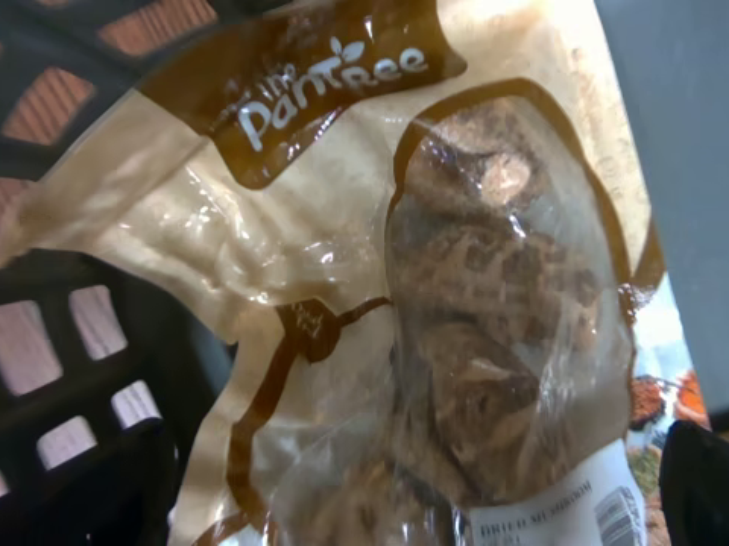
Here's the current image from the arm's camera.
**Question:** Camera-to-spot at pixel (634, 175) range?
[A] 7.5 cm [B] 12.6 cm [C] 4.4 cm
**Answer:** B

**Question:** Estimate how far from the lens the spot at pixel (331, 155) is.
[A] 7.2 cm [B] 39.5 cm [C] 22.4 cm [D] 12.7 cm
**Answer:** D

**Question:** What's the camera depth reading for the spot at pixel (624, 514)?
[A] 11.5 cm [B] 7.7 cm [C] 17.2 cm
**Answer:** A

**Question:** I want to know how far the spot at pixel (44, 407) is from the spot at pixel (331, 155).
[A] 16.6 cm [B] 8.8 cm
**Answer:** B

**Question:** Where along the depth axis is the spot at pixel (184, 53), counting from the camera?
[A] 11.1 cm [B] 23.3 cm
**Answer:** A

